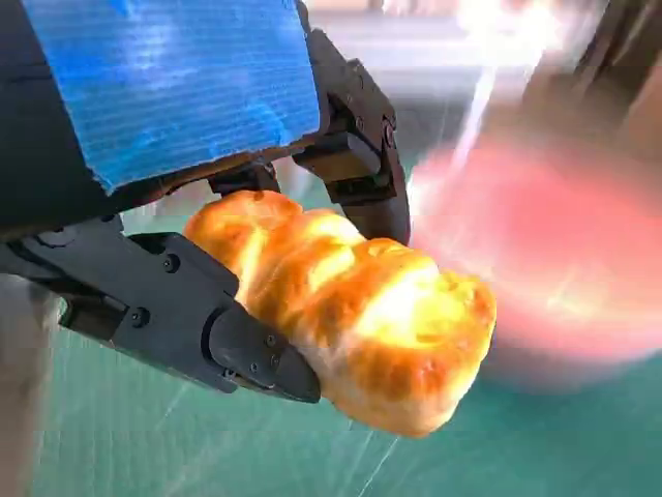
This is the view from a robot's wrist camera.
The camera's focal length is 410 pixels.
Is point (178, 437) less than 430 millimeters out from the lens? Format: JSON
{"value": true}

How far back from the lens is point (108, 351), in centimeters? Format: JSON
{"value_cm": 29.4}

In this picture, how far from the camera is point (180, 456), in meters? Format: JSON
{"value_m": 0.242}

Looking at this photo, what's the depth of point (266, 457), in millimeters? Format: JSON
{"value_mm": 243}

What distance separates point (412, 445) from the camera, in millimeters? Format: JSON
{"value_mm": 250}

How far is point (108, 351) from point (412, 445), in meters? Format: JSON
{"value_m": 0.222}

